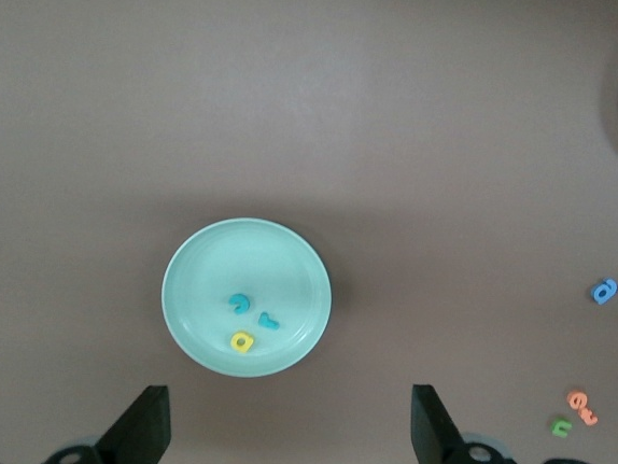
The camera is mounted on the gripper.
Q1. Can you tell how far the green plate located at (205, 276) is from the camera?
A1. 508mm from the camera.

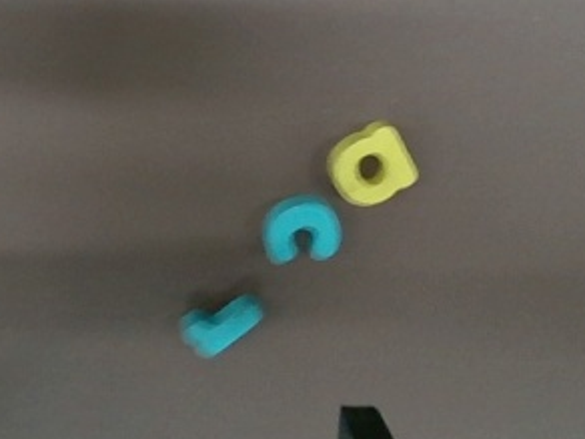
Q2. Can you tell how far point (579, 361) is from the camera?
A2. 327mm from the camera.

